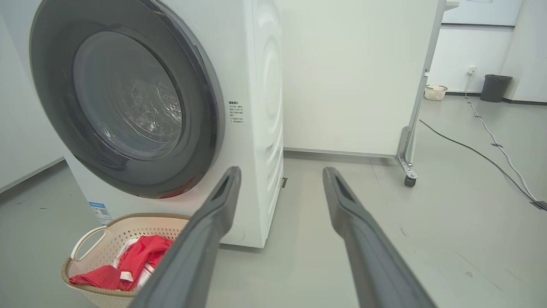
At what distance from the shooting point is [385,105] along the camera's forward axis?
3.057 ft

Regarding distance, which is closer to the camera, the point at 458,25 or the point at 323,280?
the point at 323,280

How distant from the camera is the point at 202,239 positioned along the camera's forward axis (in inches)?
2.85

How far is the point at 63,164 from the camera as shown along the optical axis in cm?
125.4

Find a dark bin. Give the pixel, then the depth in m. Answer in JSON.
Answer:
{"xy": [496, 87], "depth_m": 2.070}

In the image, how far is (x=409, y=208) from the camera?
0.738m

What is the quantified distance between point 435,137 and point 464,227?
91.0 cm

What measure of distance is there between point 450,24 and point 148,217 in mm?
3393

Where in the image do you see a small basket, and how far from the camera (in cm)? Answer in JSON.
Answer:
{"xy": [435, 92], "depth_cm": 241.2}

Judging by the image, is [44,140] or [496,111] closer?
[44,140]

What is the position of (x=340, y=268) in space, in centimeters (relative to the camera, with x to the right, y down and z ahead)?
(18.0, 26.0, 55.3)

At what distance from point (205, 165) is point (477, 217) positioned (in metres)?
0.854

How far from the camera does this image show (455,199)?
0.750 meters

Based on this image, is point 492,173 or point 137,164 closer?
point 137,164

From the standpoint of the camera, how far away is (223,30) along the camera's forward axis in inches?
14.44

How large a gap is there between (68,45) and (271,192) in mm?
602

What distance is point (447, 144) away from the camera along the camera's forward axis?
119.7 centimetres

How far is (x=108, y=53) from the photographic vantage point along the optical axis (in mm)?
434

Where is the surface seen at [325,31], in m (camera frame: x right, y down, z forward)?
(0.221, -0.589, 0.860)
